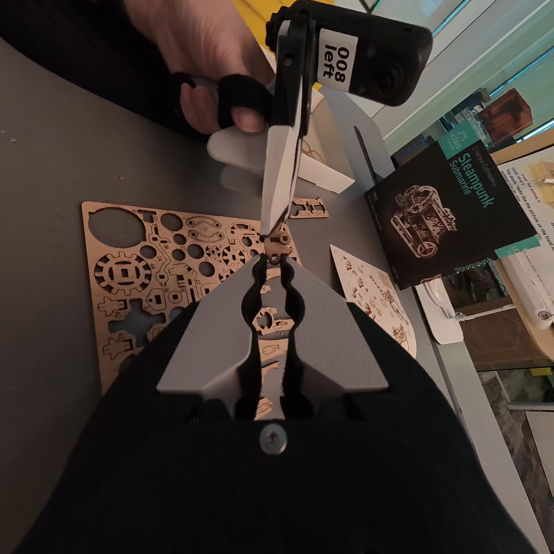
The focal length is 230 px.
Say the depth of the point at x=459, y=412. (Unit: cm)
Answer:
36.3 cm
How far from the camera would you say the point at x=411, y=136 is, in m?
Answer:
3.000 m
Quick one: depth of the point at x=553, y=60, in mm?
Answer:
2833 mm
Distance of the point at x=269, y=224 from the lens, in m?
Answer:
0.144 m
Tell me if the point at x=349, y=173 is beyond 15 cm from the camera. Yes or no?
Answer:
yes
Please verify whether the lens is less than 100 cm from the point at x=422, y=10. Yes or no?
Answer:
no
